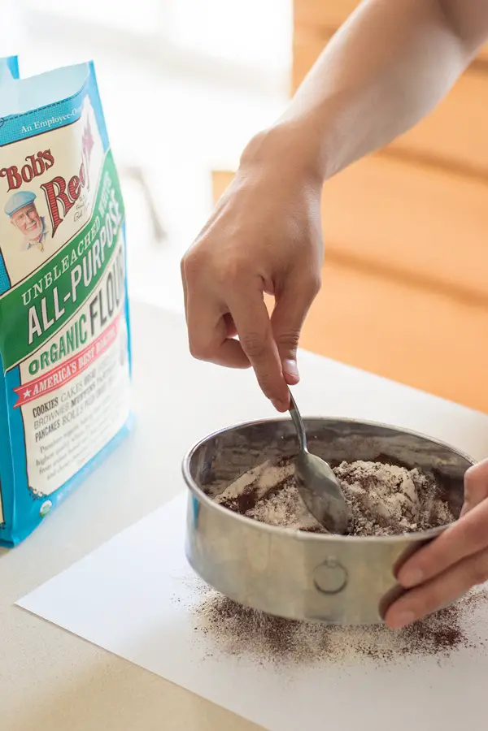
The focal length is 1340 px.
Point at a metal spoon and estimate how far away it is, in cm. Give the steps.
Position in the image: (319, 482)
Opposite edges: (289, 395), (338, 533)
Apparent size = sqrt((338 - 289)**2 + (533 - 395)**2) = 146 px
Actual size ~ 8.0 cm
Distance from the camera = focal length * actual size / apparent size = 1340 * 8.0 / 146 = 73.4 cm
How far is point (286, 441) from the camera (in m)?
0.767
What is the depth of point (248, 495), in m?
0.756
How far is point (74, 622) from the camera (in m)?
0.706
